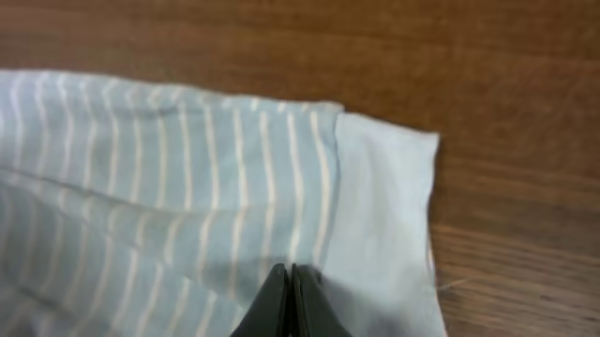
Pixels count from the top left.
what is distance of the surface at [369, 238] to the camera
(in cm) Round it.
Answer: 10 centimeters.
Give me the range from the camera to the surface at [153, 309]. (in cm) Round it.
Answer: 11 centimeters.
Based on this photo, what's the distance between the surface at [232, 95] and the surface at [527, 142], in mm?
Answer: 110 millimeters.
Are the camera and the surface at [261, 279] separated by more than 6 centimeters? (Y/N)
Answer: Y.
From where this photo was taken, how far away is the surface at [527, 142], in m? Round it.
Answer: 0.11 meters.
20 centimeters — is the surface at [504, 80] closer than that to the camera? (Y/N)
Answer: Y.
